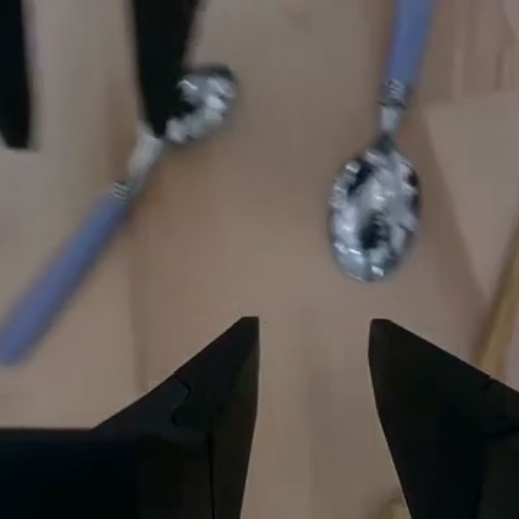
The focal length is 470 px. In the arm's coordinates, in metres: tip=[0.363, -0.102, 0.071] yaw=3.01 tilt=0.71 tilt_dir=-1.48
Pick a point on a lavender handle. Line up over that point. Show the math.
Lavender handle: at (33, 315)
Spot straight below the gripper: (342, 379)
Error right in the image: about -0.132 m
Error up in the image: about 0.028 m
Image right, in the arm's axes = (cos(yaw), sin(yaw)) = (cos(3.01), sin(3.01)) = (-0.991, 0.131)
Image up, in the arm's axes = (-sin(yaw), cos(yaw)) = (-0.131, -0.991)
Move = error right * image right + error up * image up = -0.132 * (-0.991, 0.131) + 0.028 * (-0.131, -0.991) = (0.127, -0.045) m
New position = tip + move = (0.363, -0.102) + (0.127, -0.045) = (0.490, -0.147) m
Length of the move = sqrt(0.127^2 + (-0.045)^2) = 0.135 m
Lined up to begin with (within 0.02 m)? 0.135 >= 0.02, so no
